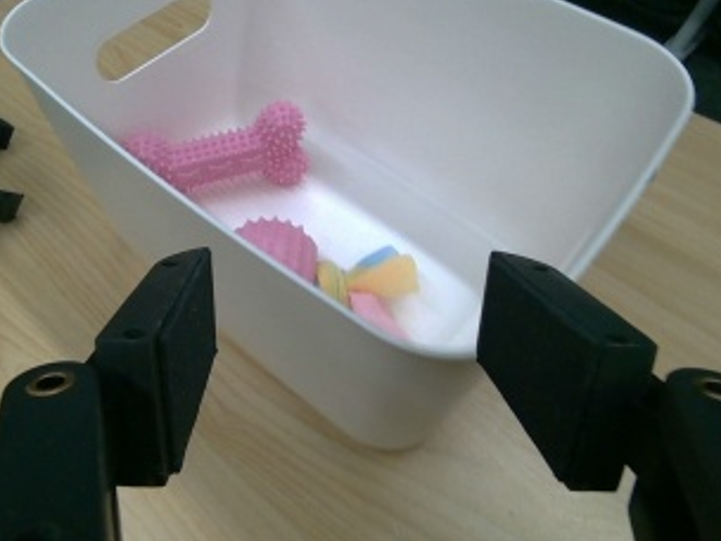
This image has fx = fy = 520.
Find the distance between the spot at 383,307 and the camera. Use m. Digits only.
0.309
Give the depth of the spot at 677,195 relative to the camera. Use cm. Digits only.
38.2
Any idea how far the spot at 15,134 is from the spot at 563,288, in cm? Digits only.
42.7
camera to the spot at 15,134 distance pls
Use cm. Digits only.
37.2
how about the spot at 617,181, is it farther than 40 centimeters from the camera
No
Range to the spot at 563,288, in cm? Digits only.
8.9
